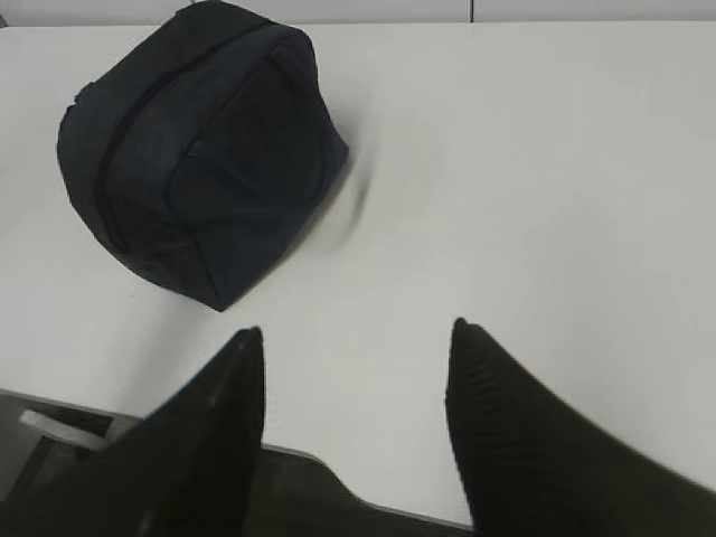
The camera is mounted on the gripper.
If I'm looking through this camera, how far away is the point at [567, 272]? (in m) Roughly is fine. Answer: 0.48m
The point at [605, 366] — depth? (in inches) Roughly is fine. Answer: 17in
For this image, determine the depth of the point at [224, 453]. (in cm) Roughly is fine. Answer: 9cm
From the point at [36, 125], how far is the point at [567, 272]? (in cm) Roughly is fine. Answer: 69cm
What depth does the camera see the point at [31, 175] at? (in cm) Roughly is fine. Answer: 68cm
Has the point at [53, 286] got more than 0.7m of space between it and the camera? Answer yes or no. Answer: no
